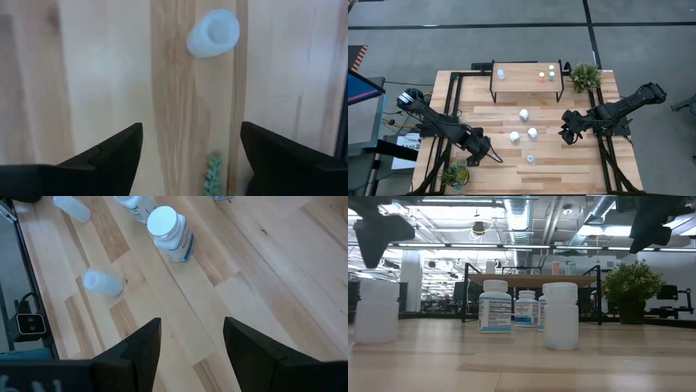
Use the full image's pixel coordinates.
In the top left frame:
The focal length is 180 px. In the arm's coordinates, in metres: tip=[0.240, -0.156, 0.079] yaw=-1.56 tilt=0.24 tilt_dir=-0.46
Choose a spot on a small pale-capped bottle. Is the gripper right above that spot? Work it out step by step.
Small pale-capped bottle: at (213, 33)
Spot straight below the gripper: (175, 105)
Gap right in the image ≈ 0.022 m
Gap up in the image ≈ 0.064 m
Image right, in the arm's axes = (cos(yaw), sin(yaw)) = (cos(-1.56), sin(-1.56)) = (0.011, -1.000)
Image up, in the arm's axes = (-sin(yaw), cos(yaw)) = (1.000, 0.011)
Move = gap right × image right + gap up × image up = 0.022 × (0.011, -1.000) + 0.064 × (1.000, 0.011) = (0.064, -0.021) m
New position = tip + move = (0.240, -0.156) + (0.064, -0.021) = (0.304, -0.177) m
Length of the move = √(0.064² + (-0.021)²) = 0.067 m
Lined up (within 0.02 m)? 0.067 ≥ 0.02, so no
